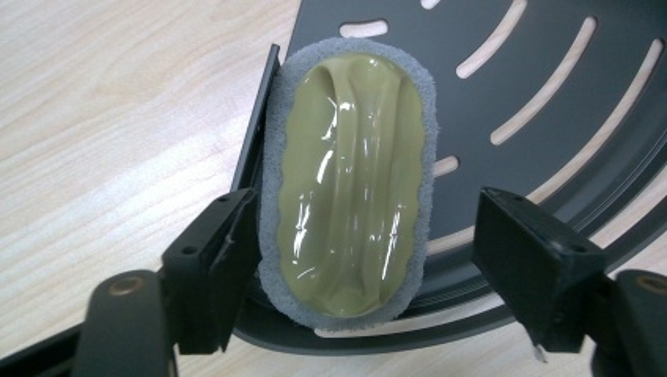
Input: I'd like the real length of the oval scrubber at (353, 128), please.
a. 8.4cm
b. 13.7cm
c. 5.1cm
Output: b
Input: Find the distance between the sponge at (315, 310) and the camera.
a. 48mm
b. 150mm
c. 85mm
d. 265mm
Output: b
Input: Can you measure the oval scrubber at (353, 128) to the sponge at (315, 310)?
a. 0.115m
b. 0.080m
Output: b
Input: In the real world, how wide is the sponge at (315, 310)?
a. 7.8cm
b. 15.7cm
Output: a
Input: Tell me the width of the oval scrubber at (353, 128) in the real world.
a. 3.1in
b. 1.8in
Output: a
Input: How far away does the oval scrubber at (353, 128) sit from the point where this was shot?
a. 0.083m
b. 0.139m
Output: b
